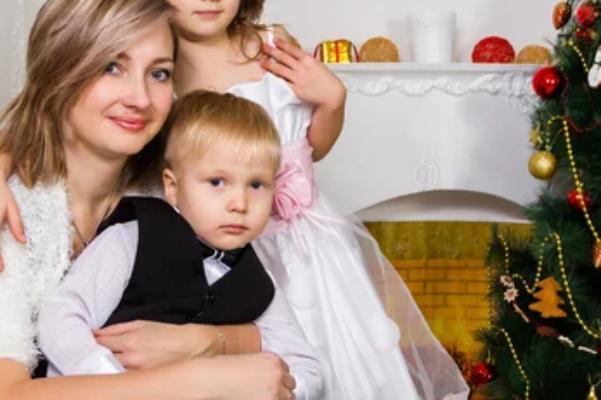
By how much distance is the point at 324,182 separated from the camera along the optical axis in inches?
139

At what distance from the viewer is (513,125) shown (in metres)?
3.61

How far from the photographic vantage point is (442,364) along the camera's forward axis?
2278 millimetres

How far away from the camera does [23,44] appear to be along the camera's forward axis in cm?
338

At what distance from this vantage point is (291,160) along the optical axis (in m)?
2.17

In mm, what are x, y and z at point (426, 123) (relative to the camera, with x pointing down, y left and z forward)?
(-252, -418, 3603)

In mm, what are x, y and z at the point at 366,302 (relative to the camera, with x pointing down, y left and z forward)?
(199, -128, 2126)

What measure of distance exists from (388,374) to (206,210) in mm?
559

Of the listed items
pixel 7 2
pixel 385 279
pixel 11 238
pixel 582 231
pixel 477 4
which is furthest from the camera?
pixel 477 4

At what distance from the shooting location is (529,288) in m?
2.88

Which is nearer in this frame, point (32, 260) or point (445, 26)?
point (32, 260)

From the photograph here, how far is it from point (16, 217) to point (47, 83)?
222 millimetres

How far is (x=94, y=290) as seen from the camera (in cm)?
162

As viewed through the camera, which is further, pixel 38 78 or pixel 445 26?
pixel 445 26

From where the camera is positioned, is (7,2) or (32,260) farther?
(7,2)

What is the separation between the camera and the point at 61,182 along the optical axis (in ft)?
5.72

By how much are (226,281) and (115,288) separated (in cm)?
19

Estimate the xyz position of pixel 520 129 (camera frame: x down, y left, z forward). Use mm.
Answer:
(-237, -735, 3622)

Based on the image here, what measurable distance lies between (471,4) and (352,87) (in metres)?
0.70

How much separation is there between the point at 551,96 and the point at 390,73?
2.75 feet

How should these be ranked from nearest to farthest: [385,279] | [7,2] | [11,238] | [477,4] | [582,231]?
[11,238], [385,279], [582,231], [7,2], [477,4]

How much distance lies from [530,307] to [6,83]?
5.56ft

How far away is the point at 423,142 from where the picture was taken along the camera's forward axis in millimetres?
3612
